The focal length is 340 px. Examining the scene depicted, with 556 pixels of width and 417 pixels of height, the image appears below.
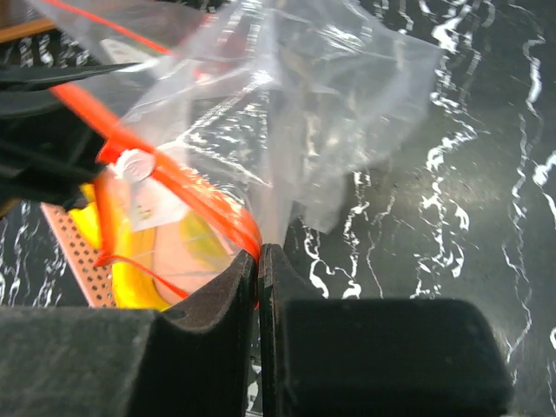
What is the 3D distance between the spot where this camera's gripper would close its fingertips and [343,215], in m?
0.29

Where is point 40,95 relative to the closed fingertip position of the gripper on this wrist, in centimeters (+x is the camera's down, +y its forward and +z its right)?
(-8.2, 3.9, -12.5)

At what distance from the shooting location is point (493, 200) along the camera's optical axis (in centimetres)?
37.3

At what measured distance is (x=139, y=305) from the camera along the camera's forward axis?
0.44 metres

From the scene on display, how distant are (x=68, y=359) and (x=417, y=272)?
40.9 cm

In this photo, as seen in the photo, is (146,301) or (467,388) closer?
(467,388)

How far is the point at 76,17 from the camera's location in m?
0.34

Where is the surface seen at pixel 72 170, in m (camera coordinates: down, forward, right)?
(-0.026, 0.216, -0.131)

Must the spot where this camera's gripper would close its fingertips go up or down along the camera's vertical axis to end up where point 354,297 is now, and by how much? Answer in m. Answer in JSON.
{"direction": "down", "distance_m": 0.088}

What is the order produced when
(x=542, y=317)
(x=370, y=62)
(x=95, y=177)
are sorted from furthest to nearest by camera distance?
(x=370, y=62) → (x=542, y=317) → (x=95, y=177)

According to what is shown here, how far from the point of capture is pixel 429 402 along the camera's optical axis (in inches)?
1.15

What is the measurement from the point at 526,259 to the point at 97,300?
518 millimetres

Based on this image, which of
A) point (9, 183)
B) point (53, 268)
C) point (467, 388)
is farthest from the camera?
point (53, 268)

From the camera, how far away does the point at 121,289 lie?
44.6 cm

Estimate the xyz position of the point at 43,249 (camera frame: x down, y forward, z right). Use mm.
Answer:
(68, 601, -419)

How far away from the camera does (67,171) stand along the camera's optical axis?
213 millimetres

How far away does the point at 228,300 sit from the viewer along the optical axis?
0.276 feet

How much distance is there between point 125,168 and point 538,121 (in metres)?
0.42

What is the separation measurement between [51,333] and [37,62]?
814mm

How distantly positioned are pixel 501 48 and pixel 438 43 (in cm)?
6.7

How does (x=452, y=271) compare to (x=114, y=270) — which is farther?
(x=114, y=270)

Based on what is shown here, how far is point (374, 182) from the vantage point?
1.373ft

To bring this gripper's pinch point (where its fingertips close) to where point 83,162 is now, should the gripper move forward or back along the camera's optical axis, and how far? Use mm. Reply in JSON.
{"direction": "forward", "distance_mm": 75}

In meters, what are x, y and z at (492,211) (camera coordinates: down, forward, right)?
(0.000, 0.373, 0.235)

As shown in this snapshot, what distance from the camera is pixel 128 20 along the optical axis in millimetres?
360

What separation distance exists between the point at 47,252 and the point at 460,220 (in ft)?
2.14

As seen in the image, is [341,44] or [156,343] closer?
[156,343]
